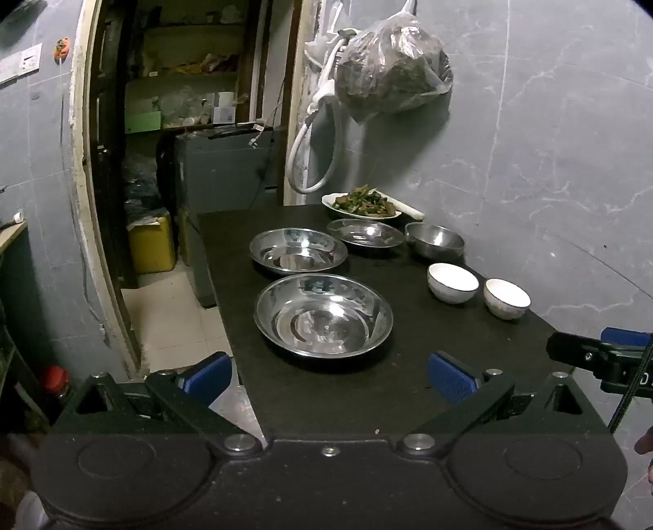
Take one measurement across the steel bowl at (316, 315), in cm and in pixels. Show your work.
Physical size ≈ 16.2 cm
Edge pixels: (255, 308), (392, 323)
Apparent size = √((392 − 255)² + (323 − 308)²) = 138 px
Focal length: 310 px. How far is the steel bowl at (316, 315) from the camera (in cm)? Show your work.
Depth = focal length × physical size ÷ apparent size = 310 × 16.2 ÷ 138 = 36.4 cm
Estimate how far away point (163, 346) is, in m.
1.243
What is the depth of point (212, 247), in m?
0.530
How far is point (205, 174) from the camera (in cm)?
117.2
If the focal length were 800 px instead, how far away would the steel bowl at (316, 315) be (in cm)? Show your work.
Depth = focal length × physical size ÷ apparent size = 800 × 16.2 ÷ 138 = 93.9 cm
